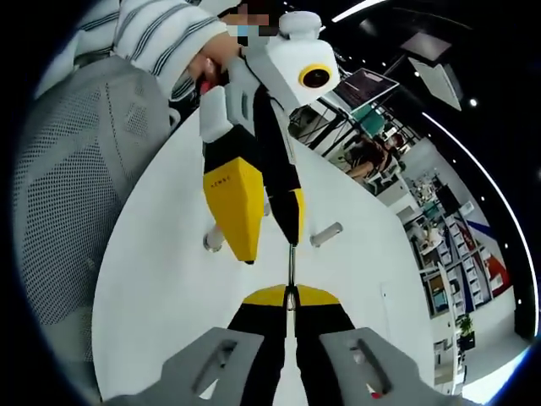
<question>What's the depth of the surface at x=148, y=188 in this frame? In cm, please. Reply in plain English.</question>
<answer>Depth: 19.3 centimeters.</answer>
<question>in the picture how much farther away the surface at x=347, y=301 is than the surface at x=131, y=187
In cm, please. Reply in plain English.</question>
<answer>Around 9.9 centimeters, I think.</answer>
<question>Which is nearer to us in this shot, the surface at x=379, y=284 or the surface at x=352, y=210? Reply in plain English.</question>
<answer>The nearer one is the surface at x=379, y=284.</answer>
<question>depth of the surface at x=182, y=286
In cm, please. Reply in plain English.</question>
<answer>That's 16.2 centimeters.</answer>
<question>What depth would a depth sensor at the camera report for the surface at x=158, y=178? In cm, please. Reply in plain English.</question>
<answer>Roughly 20.9 centimeters.</answer>
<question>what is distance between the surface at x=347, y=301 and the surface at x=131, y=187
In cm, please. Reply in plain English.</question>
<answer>Approximately 43.1 centimeters.</answer>
